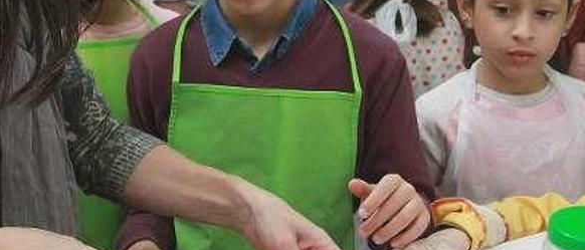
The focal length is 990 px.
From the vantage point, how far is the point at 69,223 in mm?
1160

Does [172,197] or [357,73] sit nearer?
[172,197]

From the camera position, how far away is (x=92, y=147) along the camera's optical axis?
3.95 feet

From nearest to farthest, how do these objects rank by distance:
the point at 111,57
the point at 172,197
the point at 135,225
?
the point at 172,197 < the point at 135,225 < the point at 111,57

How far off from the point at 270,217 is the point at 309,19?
1.47ft

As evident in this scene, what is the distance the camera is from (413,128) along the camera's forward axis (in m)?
1.49

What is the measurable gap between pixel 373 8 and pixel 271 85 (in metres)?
0.89

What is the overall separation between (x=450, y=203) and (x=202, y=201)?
0.33 metres

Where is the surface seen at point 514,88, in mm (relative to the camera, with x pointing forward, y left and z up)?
(1782, -397, 65)

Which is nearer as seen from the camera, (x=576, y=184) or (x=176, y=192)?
(x=176, y=192)

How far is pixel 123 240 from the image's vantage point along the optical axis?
142 centimetres

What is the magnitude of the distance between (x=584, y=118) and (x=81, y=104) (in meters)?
0.97

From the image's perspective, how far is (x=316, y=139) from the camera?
147 cm

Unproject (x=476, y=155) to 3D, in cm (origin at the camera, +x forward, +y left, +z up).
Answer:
(174, -32, -5)

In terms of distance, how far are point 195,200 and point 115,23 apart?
2.13 ft

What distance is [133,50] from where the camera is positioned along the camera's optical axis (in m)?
1.68

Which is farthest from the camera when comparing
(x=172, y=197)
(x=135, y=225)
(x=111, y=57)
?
(x=111, y=57)

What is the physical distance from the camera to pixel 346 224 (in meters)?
1.51

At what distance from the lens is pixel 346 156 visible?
147 centimetres

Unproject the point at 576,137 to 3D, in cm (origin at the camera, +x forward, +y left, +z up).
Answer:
(175, -50, -2)

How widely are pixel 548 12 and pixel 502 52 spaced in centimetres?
11

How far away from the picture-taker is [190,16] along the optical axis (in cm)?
155

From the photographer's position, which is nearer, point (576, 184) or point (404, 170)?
point (404, 170)
